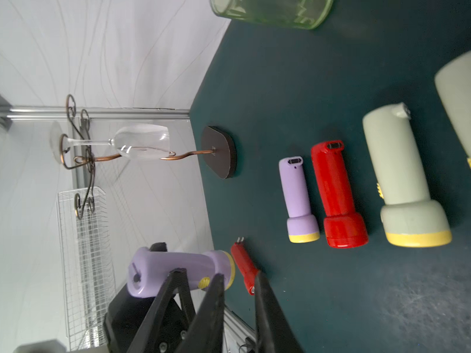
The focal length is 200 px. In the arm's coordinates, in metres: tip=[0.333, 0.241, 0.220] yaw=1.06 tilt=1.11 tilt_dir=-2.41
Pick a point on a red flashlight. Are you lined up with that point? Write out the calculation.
Red flashlight: pixel (343, 223)
Where the gripper would land if it went straight down: (405, 220)
Gap right in the image ≈ -0.058 m
Gap up in the image ≈ -0.026 m
Image right, in the arm's axes = (cos(yaw), sin(yaw)) = (cos(1.06), sin(1.06)) = (0.489, 0.872)
Image up, in the arm's axes = (-sin(yaw), cos(yaw)) = (-0.872, 0.489)
Move = gap right × image right + gap up × image up = -0.058 × (0.489, 0.872) + (-0.026) × (-0.872, 0.489) = (-0.006, -0.063) m
Target = tip + move = (0.333, 0.241) + (-0.006, -0.063) = (0.327, 0.178) m
Length of the move = √((-0.006)² + (-0.063)²) = 0.063 m
Lined up (within 0.02 m)? 0.063 ≥ 0.02, so no
